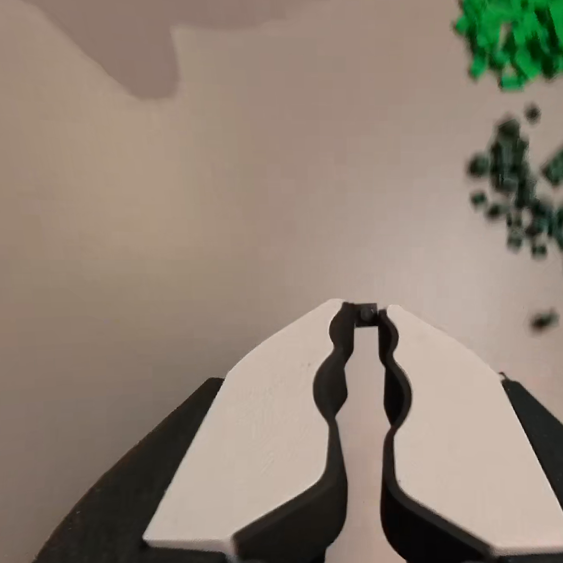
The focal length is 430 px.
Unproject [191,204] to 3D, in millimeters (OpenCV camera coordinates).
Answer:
(-39, -34, 227)

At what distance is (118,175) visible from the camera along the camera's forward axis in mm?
230

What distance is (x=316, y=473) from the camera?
0.227ft

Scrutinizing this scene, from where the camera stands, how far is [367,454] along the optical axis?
0.186m

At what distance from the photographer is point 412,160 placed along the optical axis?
24.4 cm

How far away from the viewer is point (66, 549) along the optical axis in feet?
0.211

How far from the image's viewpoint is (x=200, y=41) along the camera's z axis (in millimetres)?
261

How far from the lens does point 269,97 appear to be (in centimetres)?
25.2

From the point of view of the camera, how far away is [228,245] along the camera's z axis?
220 millimetres

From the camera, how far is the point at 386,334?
11.0 centimetres
